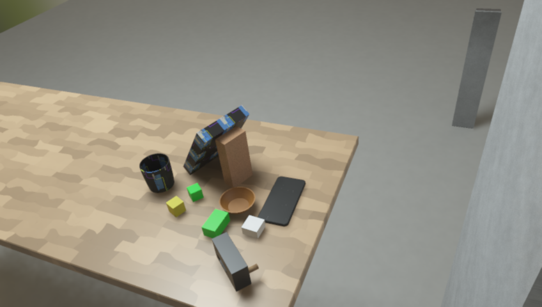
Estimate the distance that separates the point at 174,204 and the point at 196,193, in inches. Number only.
2.3
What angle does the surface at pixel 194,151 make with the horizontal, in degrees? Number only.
90
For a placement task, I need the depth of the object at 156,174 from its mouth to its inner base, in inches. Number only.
2.7
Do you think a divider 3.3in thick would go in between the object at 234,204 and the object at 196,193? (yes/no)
No.
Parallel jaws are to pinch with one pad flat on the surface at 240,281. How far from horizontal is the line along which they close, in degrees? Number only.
0
